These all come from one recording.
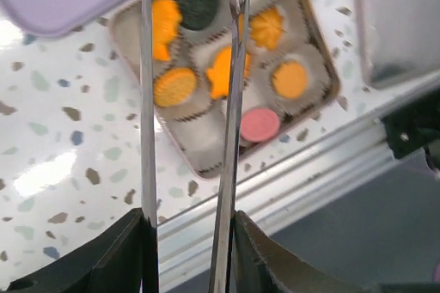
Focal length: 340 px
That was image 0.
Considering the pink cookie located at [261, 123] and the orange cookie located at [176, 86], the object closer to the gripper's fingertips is the orange cookie.
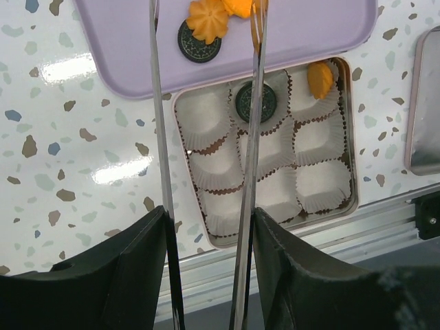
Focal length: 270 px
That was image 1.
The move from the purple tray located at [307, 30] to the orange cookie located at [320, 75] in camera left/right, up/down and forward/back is 7 millimetres right, 57 millimetres down and 18 millimetres back.
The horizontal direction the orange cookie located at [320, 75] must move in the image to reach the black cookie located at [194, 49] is left.
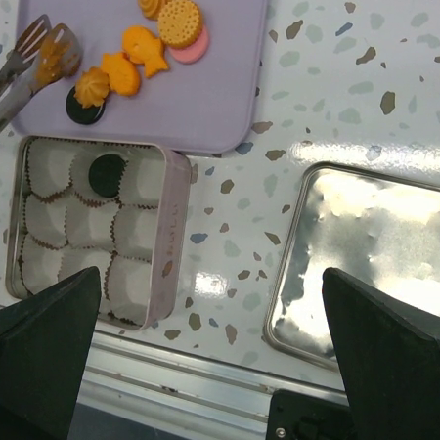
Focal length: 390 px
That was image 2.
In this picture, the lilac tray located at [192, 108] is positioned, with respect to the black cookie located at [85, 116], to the right.
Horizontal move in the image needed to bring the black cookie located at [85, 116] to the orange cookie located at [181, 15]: right.
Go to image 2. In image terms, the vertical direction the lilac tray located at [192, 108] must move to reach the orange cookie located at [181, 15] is up.
